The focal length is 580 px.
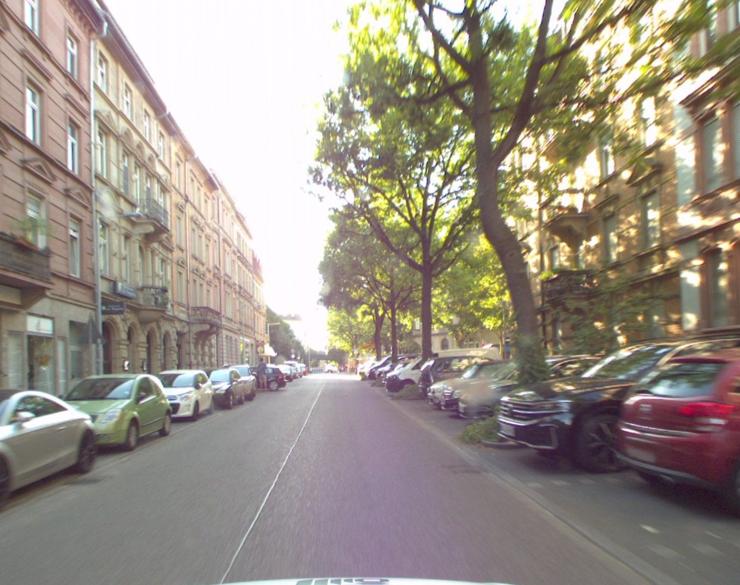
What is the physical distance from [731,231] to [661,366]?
11.9 meters

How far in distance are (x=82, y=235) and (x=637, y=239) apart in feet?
65.9

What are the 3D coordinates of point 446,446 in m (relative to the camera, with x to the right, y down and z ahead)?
(1.30, 2.69, 9.98)

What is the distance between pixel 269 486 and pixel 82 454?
3.36 meters

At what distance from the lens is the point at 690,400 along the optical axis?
541cm

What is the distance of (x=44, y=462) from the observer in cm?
706

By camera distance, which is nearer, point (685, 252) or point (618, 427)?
point (618, 427)

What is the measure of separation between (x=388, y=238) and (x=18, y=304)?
15.6m

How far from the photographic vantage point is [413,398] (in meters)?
21.9

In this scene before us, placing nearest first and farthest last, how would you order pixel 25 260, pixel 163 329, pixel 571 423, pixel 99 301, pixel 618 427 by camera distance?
pixel 618 427 < pixel 571 423 < pixel 25 260 < pixel 99 301 < pixel 163 329

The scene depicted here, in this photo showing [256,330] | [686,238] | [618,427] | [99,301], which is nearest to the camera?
[618,427]

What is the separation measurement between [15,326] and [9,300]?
895 mm

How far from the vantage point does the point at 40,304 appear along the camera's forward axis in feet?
58.0

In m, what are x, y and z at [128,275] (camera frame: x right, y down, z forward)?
(-11.28, -0.70, 26.31)

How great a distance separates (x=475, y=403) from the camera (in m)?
12.5

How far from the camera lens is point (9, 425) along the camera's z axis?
21.5ft

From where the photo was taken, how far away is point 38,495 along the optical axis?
6827 millimetres

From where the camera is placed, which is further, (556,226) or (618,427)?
(556,226)

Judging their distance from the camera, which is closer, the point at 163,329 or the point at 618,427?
the point at 618,427

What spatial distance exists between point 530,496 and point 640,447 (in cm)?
124

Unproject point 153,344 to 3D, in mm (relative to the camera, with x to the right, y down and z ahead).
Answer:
(-11349, 2689, 29199)

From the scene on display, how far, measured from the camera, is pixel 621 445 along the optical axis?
632 cm

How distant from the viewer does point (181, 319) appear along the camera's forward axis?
3392 cm
